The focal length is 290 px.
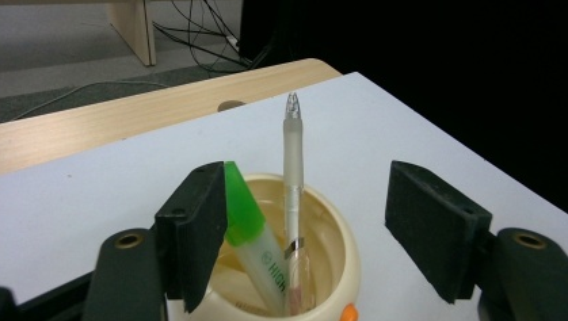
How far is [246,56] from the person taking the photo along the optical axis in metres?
1.59

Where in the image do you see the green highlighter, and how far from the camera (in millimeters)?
(250,225), 156 millimeters

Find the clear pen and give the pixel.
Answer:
(292,195)

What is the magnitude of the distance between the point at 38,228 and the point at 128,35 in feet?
5.81

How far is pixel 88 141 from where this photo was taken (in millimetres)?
318

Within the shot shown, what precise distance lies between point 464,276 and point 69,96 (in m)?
1.65

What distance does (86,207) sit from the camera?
0.24m

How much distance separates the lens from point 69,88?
4.459ft

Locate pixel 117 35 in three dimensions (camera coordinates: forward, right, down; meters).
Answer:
(1.768, -1.016, -0.761)

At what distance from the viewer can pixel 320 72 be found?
544 mm

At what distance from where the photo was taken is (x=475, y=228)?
0.223 feet

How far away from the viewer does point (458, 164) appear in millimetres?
400

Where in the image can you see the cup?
[335, 268]

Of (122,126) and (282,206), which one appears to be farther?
(122,126)

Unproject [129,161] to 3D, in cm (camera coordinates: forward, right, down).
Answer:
(28.5, -15.1, 0.1)

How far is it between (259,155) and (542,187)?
2.591 ft

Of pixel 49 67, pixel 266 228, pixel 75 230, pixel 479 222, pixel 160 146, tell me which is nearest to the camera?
pixel 479 222

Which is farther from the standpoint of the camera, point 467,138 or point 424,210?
point 467,138

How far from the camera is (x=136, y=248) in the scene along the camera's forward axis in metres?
0.06

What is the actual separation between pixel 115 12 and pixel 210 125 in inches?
70.69
